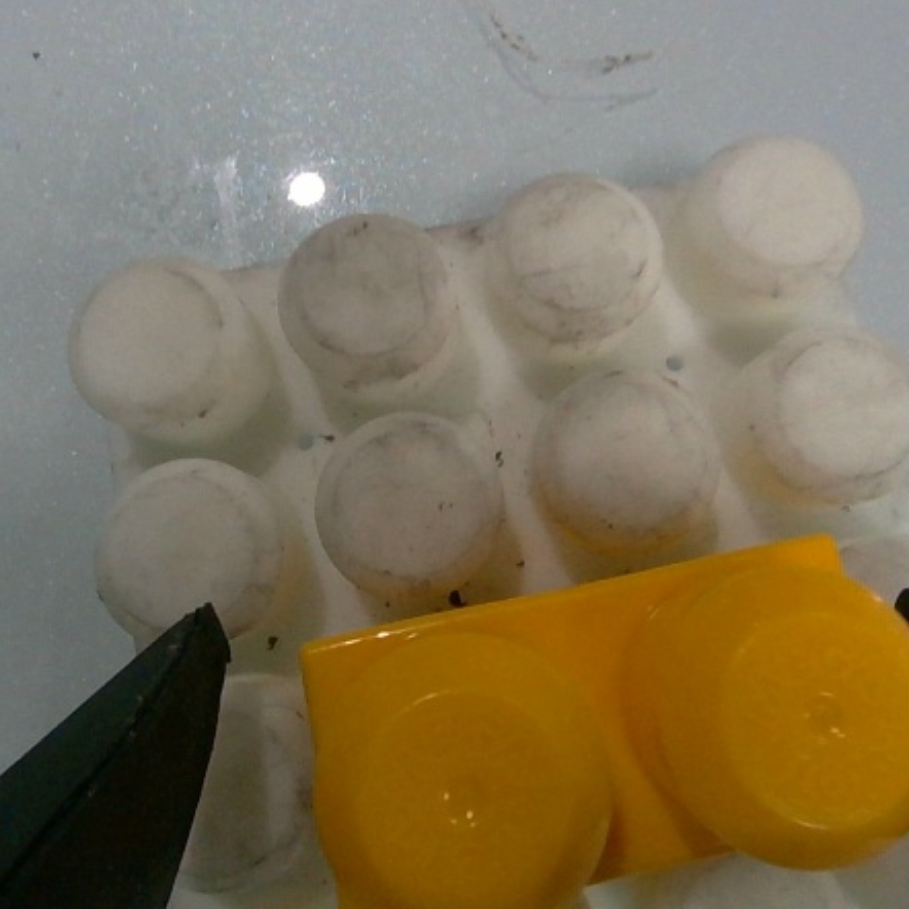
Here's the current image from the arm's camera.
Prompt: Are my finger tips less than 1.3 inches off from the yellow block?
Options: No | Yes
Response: Yes

